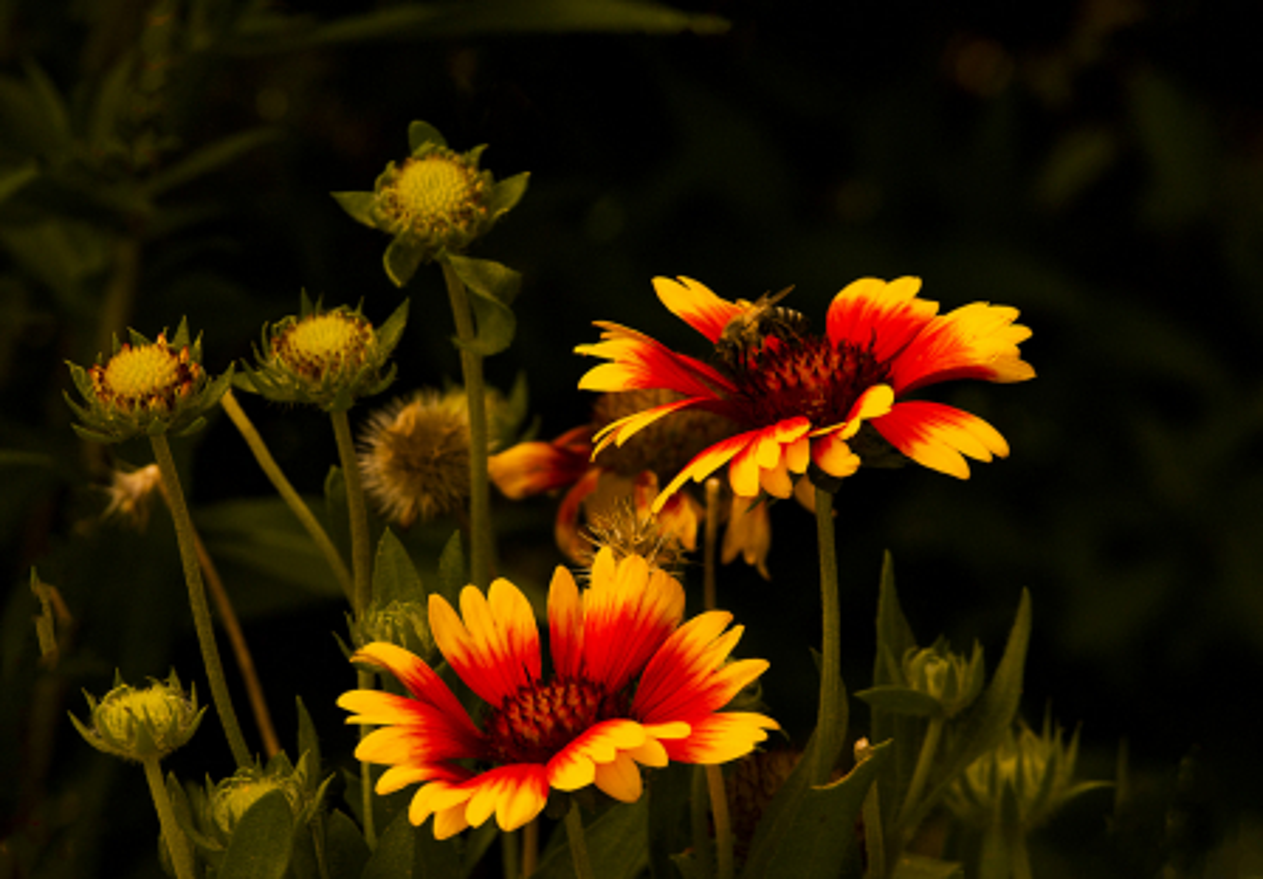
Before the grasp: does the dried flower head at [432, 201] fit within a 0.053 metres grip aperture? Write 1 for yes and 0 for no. 1
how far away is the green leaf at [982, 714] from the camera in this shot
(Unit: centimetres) ~35.1 centimetres
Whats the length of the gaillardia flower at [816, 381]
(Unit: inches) ~2.7 inches
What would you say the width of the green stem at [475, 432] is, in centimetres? ~0.3 centimetres
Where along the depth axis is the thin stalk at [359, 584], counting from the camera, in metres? ~0.333 metres
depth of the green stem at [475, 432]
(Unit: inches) ~13.5 inches
